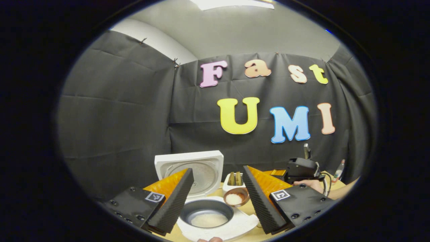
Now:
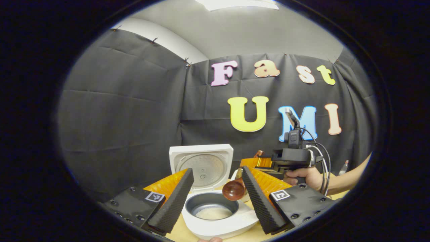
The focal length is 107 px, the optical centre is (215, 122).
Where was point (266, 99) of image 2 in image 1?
[257, 100]
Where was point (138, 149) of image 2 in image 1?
[127, 155]
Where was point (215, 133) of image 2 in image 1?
[205, 136]
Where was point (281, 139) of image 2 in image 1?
[273, 140]
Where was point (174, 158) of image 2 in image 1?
[161, 168]
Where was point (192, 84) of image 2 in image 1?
[181, 85]
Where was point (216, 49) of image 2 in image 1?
[206, 49]
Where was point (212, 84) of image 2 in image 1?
[201, 85]
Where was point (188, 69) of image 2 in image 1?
[176, 70]
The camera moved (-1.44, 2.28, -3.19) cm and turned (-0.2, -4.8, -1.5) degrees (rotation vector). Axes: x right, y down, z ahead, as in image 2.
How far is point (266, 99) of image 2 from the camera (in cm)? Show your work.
In image 1: (257, 100)
Lens distortion: too large to triangulate
Depth by eye ≈ 85.9 cm
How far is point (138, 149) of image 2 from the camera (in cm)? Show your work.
In image 1: (127, 155)
Lens distortion: too large to triangulate
Depth by eye ≈ 66.0 cm
